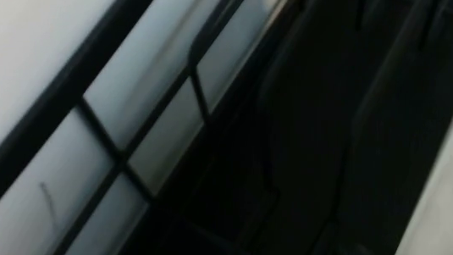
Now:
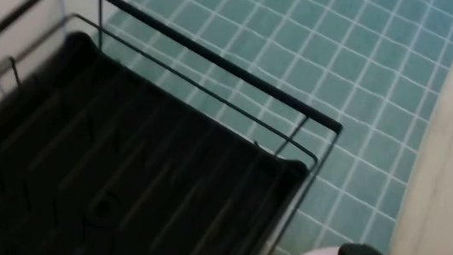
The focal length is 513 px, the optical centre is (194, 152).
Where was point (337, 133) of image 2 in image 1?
out of view
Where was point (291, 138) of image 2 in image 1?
out of view
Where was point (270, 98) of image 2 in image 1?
out of view
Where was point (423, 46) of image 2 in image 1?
out of view
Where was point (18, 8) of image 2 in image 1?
out of view
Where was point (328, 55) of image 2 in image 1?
out of view
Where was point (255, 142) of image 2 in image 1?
out of view
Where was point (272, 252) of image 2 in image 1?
out of view
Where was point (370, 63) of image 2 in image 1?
out of view
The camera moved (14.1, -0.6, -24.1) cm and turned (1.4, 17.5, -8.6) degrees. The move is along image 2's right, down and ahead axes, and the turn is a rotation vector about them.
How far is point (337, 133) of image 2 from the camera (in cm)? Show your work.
Same point in image 1: out of view, so can't triangulate
Depth ≈ 45.6 cm
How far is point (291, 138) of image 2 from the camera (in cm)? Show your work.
Same point in image 1: out of view, so can't triangulate
Depth ≈ 56.0 cm
